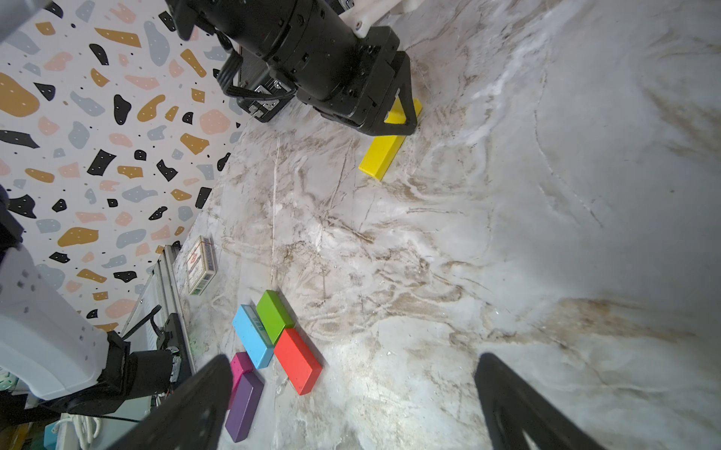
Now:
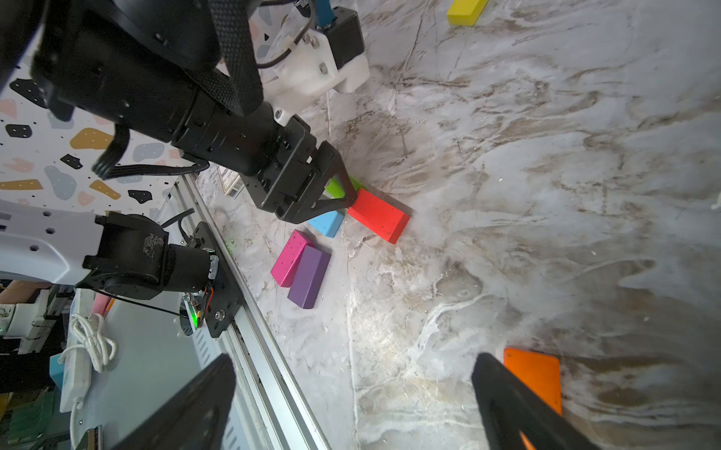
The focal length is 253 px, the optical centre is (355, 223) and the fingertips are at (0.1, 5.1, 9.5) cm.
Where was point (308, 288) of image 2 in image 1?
[241, 420]
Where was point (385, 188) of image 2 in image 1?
[307, 328]
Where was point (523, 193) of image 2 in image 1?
[404, 374]
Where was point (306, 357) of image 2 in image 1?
out of view
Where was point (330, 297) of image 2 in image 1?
[260, 431]
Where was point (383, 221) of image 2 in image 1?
[298, 372]
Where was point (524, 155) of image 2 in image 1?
[406, 334]
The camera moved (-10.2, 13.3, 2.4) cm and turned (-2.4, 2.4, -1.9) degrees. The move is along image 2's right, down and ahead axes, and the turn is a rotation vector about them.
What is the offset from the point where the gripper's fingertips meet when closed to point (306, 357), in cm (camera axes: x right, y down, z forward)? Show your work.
Match in image 1: out of view, so can't triangulate
Depth ≈ 26.7 cm
Right of the camera ≈ -5.1 cm
Down from the camera ≈ 13.2 cm
From the fingertips = (right, down, depth) - fingertips = (-5.1, 13.2, 26.7) - (0.1, 5.1, 9.5) = (-5.2, 8.1, 17.2) cm
If I closed now, would that point be between the fingertips? no
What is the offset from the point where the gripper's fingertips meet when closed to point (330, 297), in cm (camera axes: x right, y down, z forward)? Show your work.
Match in image 1: (260, 431)
Lens distortion: small, but non-square pixels can throw off triangulation
Depth ≈ 27.0 cm
Right of the camera ≈ -2.6 cm
Down from the camera ≈ 7.4 cm
From the fingertips = (right, down, depth) - fingertips = (-2.6, 7.4, 27.0) - (0.1, 5.1, 9.5) = (-2.7, 2.3, 17.5) cm
If I closed now, would that point be between the fingertips? no
